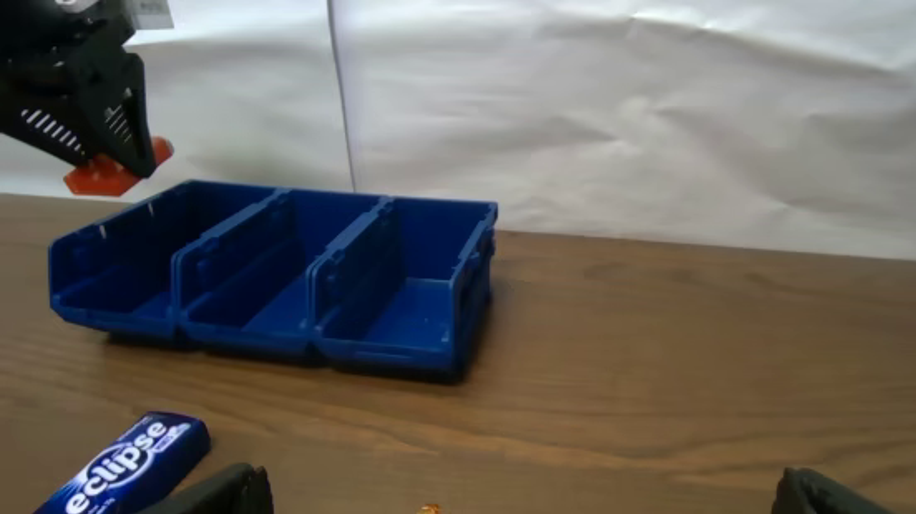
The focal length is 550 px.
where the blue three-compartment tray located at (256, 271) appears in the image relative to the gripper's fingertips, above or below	Above.
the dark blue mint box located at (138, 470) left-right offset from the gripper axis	Left 205 millimeters.
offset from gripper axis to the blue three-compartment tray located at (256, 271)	Left 231 millimeters, then down 114 millimeters.
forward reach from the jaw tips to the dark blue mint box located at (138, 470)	129 millimeters.
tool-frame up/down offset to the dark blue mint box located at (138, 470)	Down 135 millimeters.
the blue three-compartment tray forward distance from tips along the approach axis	329 millimeters.
